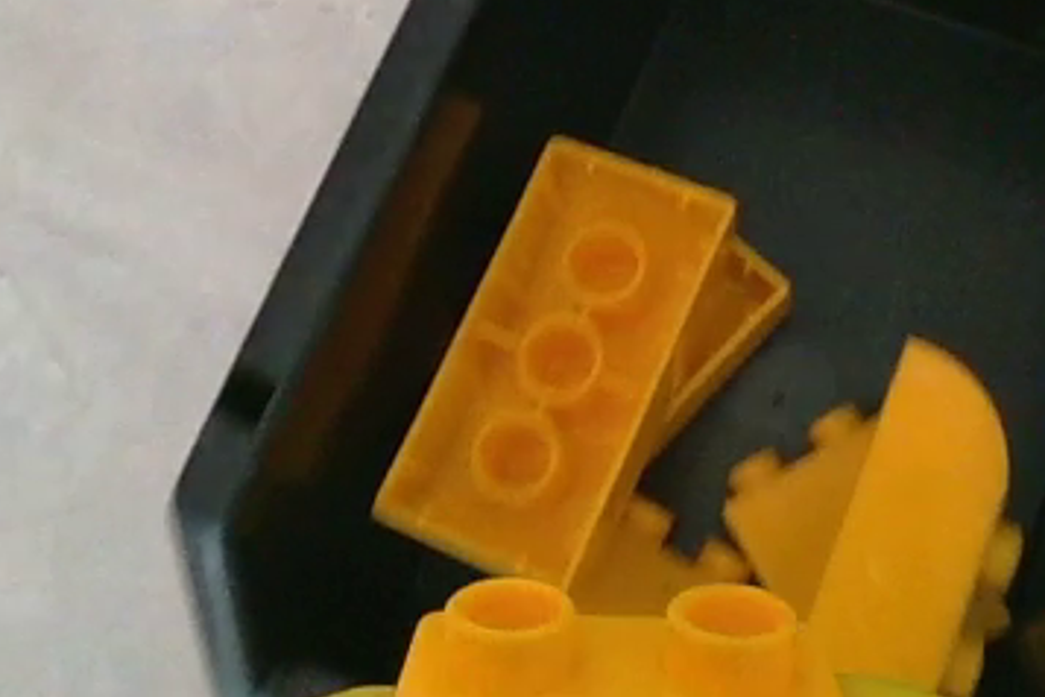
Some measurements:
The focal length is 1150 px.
> Would a person carrying the black container at (1040, 10) over to the yellow-orange lego at (534, 434) have to move it toward the right or the left side of the photo?
left
> Is the yellow-orange lego at (534, 434) too wide for the fingers, given they open to 0.8 inches?
Yes
> In screen terms, is the black container at (1040, 10) up or down from the yellow-orange lego at (534, 434)?
up
